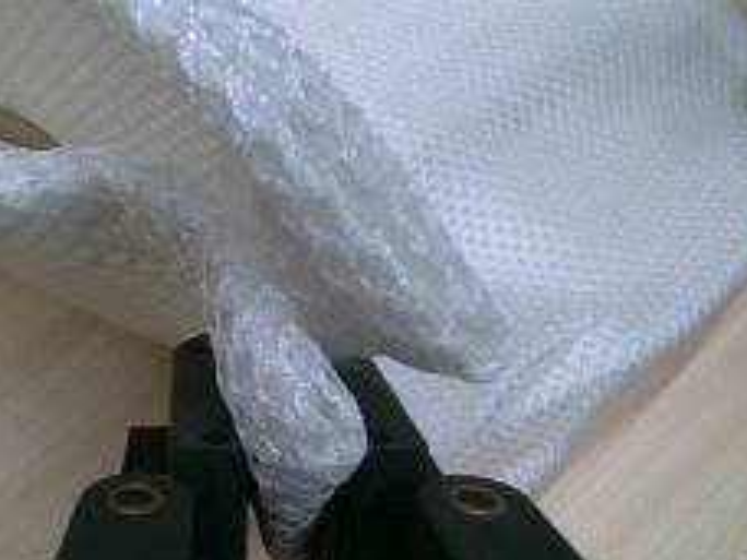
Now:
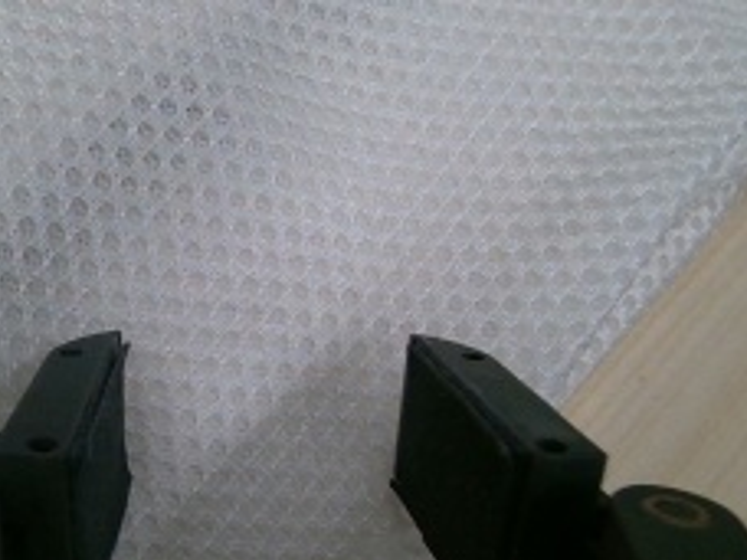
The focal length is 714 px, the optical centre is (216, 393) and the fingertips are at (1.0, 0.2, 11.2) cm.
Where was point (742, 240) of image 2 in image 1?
[590, 462]
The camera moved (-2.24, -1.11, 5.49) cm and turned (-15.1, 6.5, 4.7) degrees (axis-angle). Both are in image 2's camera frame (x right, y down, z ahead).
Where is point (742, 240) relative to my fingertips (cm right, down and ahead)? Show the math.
Same point in image 1: (590, 462)
Lens distortion: small
With the camera's turn undone = (590, 462) rotated by (15.1, -6.5, -4.7) degrees = (493, 247)
Parallax in x = 493 - 742 = -249 px
Pixels from centre = 493 - 216 = 277 px
Depth = (focal length × move right - pixels from centre × move ahead) / parallax = (714 × (-2.24) - 277 × 5.49) / (-249) = (-1599.36 - 1520.73) / (-249) = -3120.09 / (-249) = 12.5 cm
Right of the camera = (x - centre x) × depth / focal length = (742 - 216) × 12.5 / 714 = 9.2 cm
Down from the camera = (y - centre y) × depth / focal length = (240 - 393) × 12.5 / 714 = -2.7 cm
Offset = (right, down, depth) - fingertips = (9.2, -2.7, 12.5) - (1.0, 0.2, 11.2) = (8.2, -2.9, 1.3) cm
Would the fingertips close on that exact spot? no
